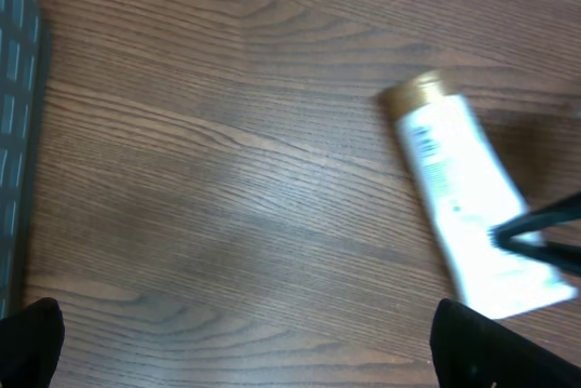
Operator: What is the distance between the camera and the gold cap (centimeters)? No need to be exact. Answer in JSON.
Robot: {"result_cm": 30}
Operator: The gold cap sideways from the fingers: how far (centimeters)? No need to be exact. Answer in JSON. Positive means left.
Robot: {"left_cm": -16}
